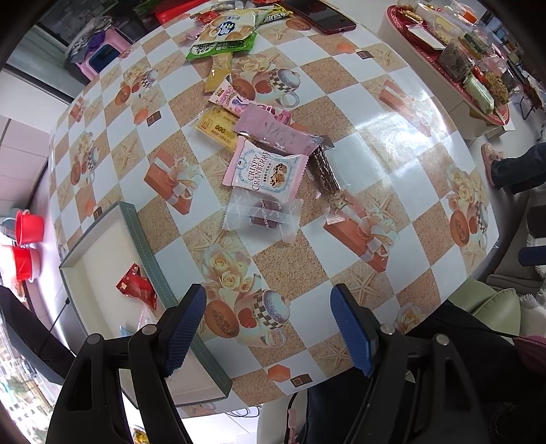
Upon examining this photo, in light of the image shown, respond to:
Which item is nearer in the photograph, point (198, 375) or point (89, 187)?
point (198, 375)

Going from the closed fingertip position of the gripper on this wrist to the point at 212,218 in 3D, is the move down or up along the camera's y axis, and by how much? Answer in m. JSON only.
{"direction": "up", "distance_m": 0.052}

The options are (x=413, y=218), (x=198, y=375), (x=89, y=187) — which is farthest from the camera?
(x=89, y=187)

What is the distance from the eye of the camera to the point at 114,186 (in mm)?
254

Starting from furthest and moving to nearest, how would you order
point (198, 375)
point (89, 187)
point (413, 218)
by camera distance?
point (89, 187), point (198, 375), point (413, 218)

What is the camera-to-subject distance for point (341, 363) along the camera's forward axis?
0.720 feet

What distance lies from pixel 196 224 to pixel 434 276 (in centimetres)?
31.3

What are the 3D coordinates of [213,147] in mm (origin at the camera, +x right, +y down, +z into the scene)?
(-68, -107, 239)

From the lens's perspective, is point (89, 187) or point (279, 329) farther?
point (89, 187)

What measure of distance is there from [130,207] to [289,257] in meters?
0.218

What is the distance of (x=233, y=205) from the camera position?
0.225 meters

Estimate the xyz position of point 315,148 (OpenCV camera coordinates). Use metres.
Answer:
(0.051, -0.089, 0.205)

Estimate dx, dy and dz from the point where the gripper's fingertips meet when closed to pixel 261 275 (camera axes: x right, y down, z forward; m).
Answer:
(-0.007, 0.013, 0.102)

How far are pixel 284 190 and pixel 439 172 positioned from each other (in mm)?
222

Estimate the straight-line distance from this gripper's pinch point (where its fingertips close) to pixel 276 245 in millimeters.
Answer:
103

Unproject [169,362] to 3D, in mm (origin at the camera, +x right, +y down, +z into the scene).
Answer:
(-38, 50, 63)

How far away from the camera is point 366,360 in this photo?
62 millimetres

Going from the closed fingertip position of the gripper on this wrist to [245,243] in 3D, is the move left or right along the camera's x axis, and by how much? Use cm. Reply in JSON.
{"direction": "left", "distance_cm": 2.5}

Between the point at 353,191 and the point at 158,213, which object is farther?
the point at 158,213

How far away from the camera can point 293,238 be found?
0.221m

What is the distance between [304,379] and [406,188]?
0.911 ft

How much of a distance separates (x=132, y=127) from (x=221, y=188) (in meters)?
0.199

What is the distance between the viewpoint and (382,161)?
21.9cm

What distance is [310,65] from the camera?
0.746ft

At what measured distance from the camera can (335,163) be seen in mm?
225

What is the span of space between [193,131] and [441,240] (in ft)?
1.182

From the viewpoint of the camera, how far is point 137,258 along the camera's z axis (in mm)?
244
